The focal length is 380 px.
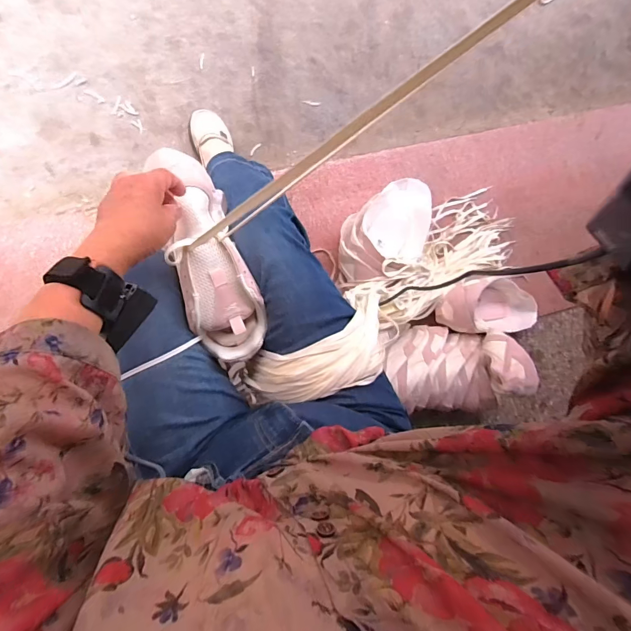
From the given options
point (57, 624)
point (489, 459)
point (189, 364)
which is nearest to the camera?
point (57, 624)

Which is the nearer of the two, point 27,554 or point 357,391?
point 27,554

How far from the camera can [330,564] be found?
21.1cm

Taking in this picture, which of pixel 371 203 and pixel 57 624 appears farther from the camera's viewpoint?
pixel 371 203

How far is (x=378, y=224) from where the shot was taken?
88.9 centimetres

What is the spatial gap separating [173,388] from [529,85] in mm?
1198

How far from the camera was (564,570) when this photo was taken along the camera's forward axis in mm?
186

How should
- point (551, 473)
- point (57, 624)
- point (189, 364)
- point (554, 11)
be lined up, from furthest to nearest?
point (554, 11)
point (189, 364)
point (551, 473)
point (57, 624)

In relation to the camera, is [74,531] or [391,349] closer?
[74,531]

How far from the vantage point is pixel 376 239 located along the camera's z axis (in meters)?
0.897

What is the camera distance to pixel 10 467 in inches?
8.82

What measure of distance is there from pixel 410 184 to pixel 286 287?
22.69 inches

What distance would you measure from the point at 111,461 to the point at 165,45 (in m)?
0.951

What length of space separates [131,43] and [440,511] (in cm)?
108.4

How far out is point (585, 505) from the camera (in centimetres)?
21.7

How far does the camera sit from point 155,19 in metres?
0.872

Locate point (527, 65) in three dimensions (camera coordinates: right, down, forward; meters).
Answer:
(0.567, -0.672, 1.062)

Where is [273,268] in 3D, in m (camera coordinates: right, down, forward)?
(-0.053, -0.058, 0.472)

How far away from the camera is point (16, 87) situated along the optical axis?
80.7cm

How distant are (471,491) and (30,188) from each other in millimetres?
997

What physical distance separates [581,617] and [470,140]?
3.326ft

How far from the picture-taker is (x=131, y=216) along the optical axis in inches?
12.59

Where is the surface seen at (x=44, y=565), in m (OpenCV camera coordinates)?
(-0.153, 0.142, 0.210)
